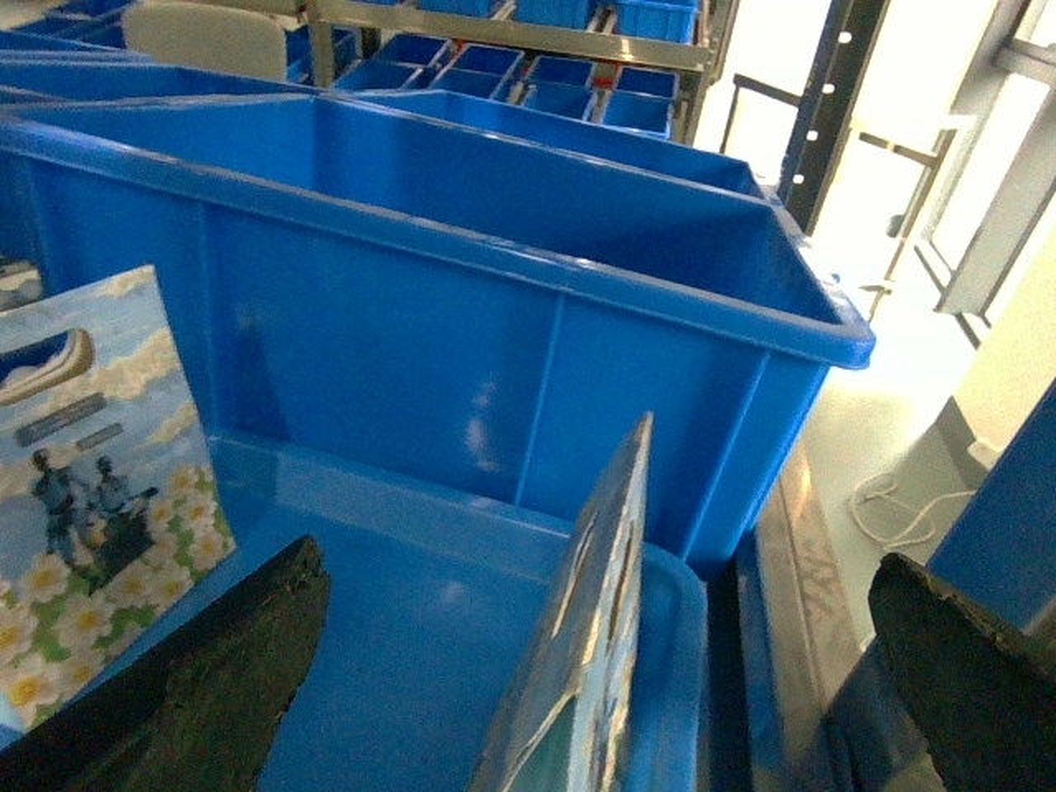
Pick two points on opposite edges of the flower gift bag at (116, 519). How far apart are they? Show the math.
Real size: about 16.4 cm
Edges: (116, 276), (116, 655)
Size in pixels = 655 - 276 = 379 px
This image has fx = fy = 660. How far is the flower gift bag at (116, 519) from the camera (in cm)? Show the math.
Distance from the camera = focal length * real size / size in pixels = 660 * 16.4 / 379 = 28.6 cm
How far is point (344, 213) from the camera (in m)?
0.31
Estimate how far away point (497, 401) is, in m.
0.35
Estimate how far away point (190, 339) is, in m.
0.38
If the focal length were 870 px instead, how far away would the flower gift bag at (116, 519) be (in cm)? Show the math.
Distance from the camera = focal length * real size / size in pixels = 870 * 16.4 / 379 = 37.6 cm
